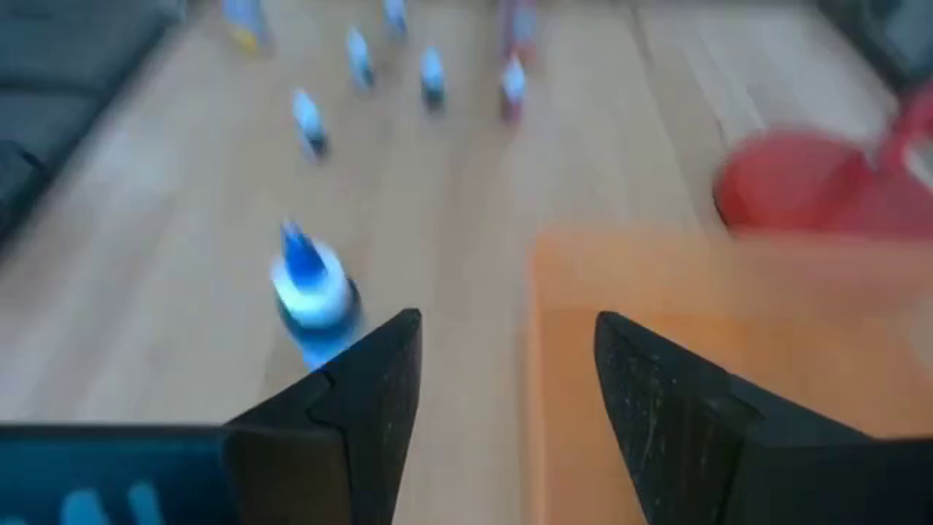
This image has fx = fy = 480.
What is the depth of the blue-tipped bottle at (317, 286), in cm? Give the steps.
Real size ≈ 2.9 cm
Edge pixels: (279, 307), (343, 273)
Apparent size = √((343 - 279)² + (307 - 273)²) = 72 px
Depth = focal length · real size / apparent size = 480 · 2.9 / 72 = 19.3 cm
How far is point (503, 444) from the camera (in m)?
0.244
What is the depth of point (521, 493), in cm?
23.1
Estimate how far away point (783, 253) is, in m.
0.256
